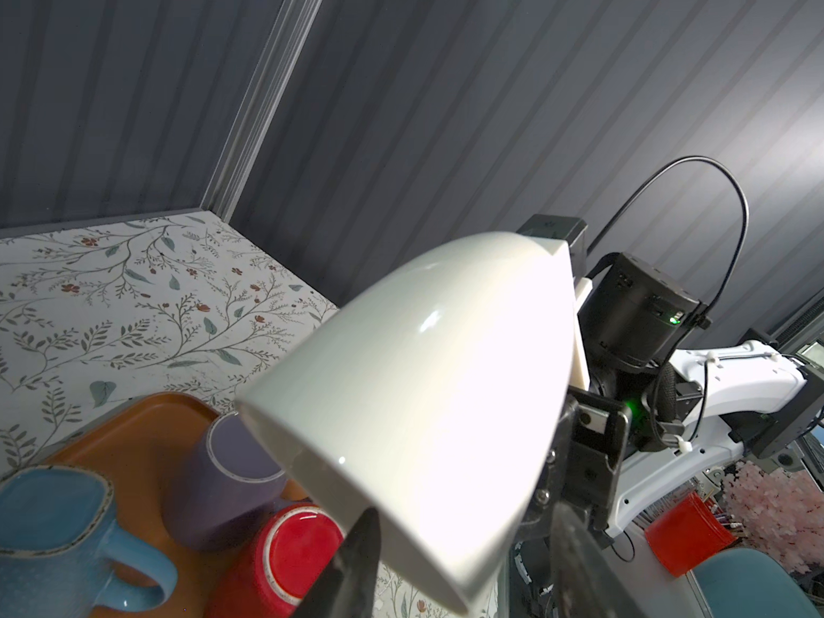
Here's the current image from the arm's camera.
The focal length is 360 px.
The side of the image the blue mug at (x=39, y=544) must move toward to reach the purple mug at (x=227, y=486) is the right.
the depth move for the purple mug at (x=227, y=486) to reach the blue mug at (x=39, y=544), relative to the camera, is closer
